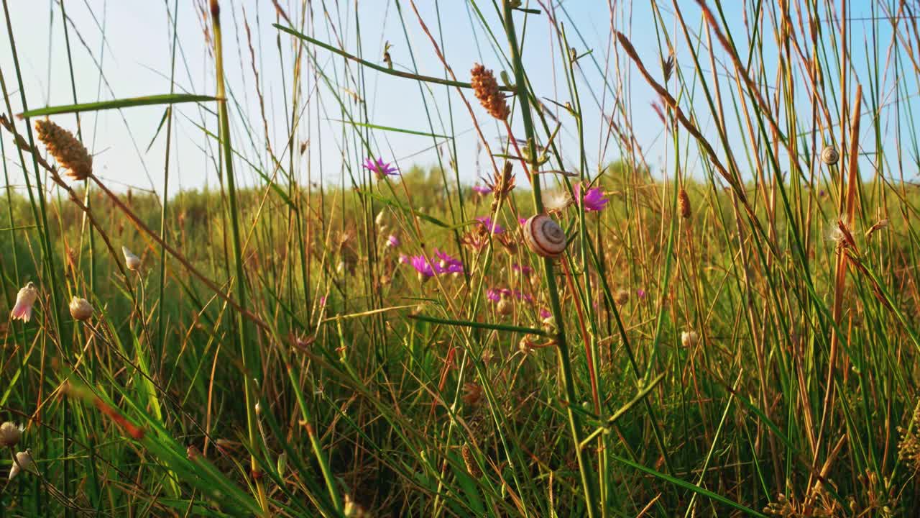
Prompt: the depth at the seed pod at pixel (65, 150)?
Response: About 316 millimetres.

